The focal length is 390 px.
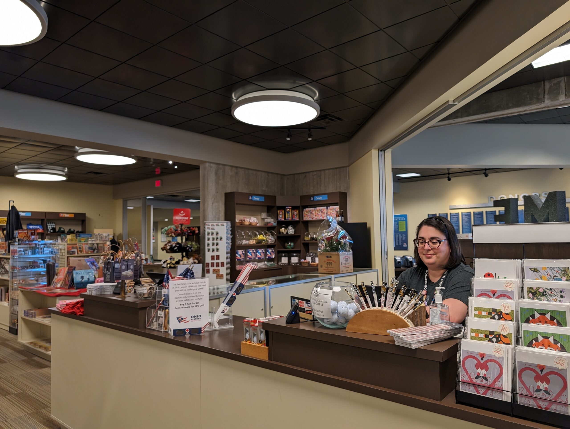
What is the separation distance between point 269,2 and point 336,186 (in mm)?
5147

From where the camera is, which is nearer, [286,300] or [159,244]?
[286,300]

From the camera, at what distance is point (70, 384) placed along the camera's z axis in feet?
10.8

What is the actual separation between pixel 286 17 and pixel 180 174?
730 cm

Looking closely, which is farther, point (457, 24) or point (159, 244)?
point (159, 244)

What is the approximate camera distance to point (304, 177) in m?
8.73

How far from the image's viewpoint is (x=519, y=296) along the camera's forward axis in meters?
1.67

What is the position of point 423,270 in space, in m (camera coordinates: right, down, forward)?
(0.93, 0.38, 2.59)

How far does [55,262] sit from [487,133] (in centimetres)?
816

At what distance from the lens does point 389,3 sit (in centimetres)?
322

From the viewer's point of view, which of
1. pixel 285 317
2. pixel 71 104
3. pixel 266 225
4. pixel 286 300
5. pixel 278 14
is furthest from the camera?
pixel 266 225

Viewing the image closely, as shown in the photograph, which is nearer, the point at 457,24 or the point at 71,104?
the point at 457,24

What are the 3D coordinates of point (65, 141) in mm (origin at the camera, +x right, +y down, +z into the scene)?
(-3219, -1068, 5656)

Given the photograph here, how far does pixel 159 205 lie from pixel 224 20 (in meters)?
9.68

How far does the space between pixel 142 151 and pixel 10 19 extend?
350 centimetres

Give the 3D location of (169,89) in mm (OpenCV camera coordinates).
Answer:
(-1506, -1640, 5043)

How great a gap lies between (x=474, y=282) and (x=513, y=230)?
90 cm

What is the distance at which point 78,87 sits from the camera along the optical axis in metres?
4.94

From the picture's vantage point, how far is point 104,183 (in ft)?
39.8

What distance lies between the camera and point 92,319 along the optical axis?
10.3 ft

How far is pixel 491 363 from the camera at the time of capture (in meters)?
1.33

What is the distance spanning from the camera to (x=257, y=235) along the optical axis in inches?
323

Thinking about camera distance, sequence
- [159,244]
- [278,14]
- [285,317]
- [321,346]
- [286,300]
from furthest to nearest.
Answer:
[159,244] → [286,300] → [278,14] → [285,317] → [321,346]
